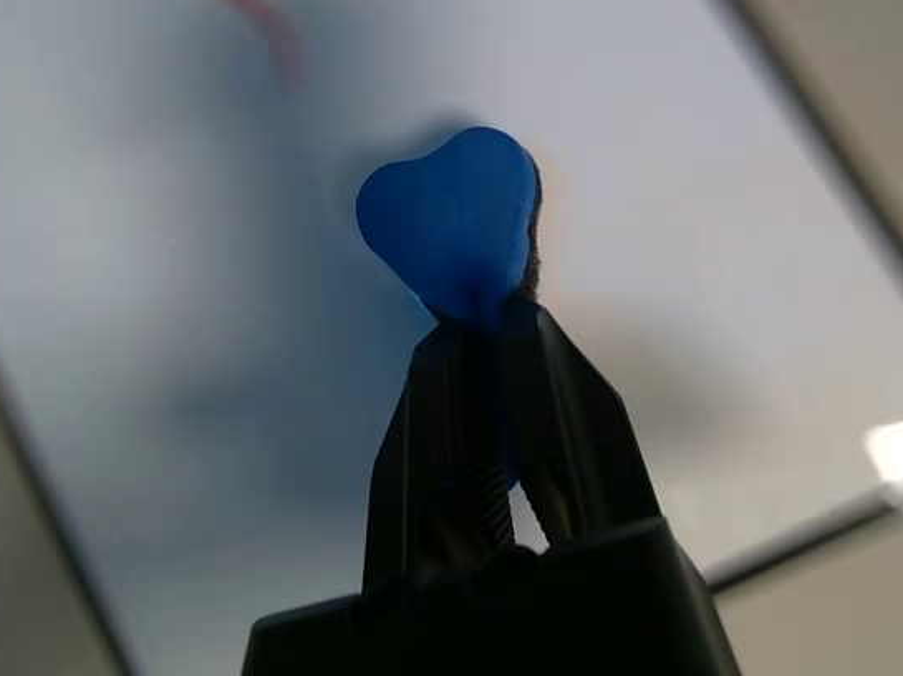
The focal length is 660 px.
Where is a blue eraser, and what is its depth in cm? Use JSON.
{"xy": [456, 222], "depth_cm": 13.6}
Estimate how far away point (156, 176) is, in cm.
17.9
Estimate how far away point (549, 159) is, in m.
0.171
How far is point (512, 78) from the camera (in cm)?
17.1
